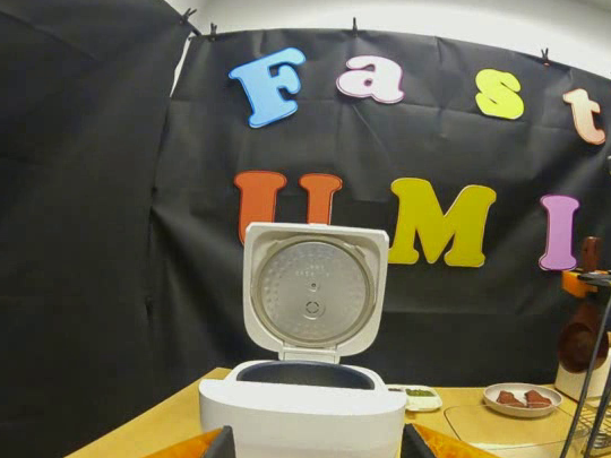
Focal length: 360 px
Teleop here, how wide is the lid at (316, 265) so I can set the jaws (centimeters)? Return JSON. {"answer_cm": 22.7}
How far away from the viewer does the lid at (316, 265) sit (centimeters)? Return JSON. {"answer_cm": 57.5}
